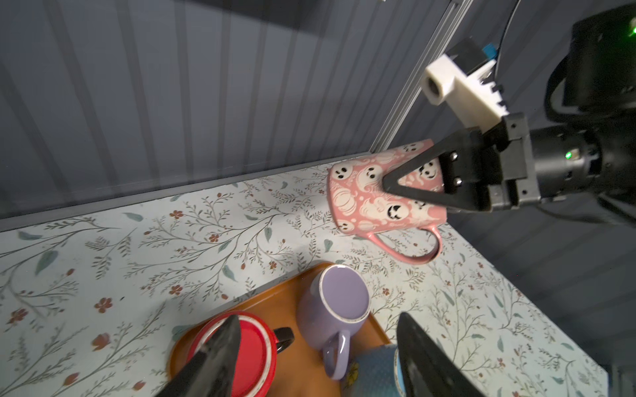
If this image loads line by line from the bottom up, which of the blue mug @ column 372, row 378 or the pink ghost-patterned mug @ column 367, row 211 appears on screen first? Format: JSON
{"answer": "the blue mug"}
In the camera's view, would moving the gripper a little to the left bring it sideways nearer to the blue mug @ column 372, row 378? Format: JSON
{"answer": "no"}
